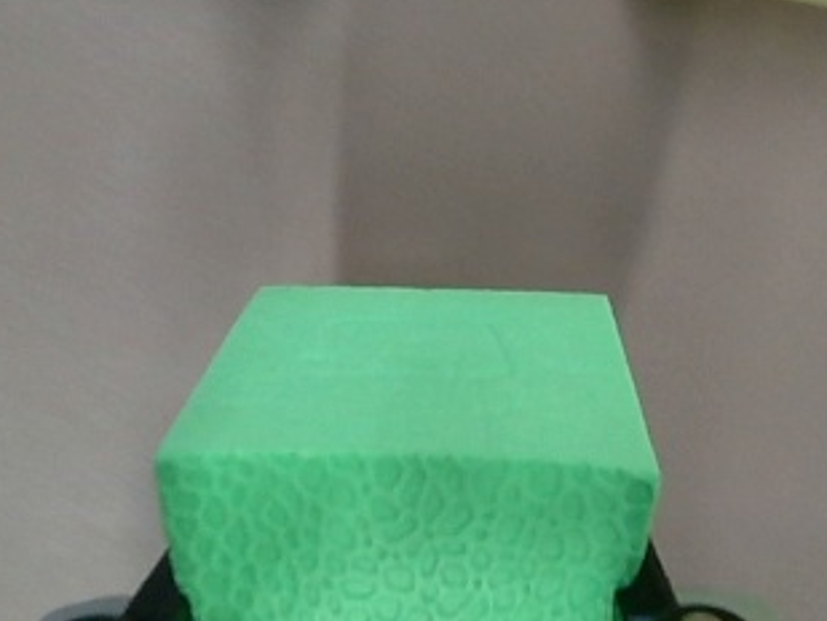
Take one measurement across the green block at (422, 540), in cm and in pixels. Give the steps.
True size ~ 5.6 cm
Opposite edges: (169, 540), (646, 540)
Size in pixels = 646 - 169 = 477 px
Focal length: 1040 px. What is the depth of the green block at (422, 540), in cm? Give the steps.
Depth = focal length * true size / size in pixels = 1040 * 5.6 / 477 = 12.2 cm
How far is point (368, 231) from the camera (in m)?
0.224
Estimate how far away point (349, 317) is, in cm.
16.0
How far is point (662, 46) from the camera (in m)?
0.225
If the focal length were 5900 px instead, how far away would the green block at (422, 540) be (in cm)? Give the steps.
Depth = focal length * true size / size in pixels = 5900 * 5.6 / 477 = 69.3 cm
